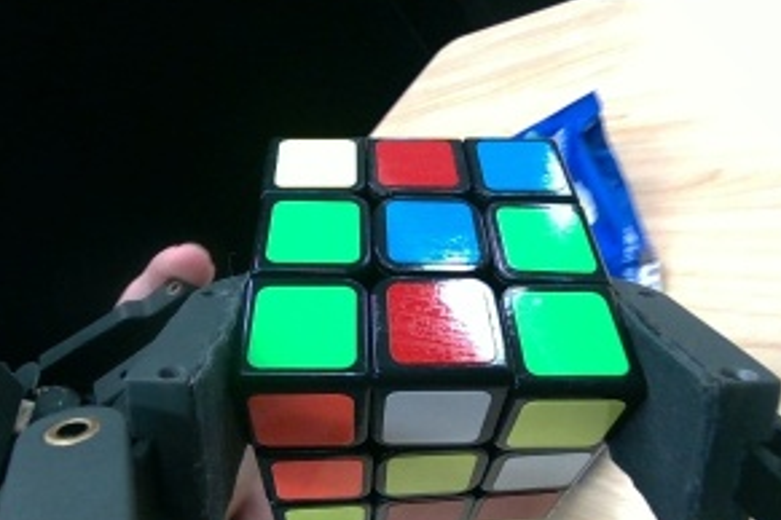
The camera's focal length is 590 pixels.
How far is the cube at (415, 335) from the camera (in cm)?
8.4
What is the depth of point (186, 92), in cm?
110.6
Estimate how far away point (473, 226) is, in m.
0.095
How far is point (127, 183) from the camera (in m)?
1.056
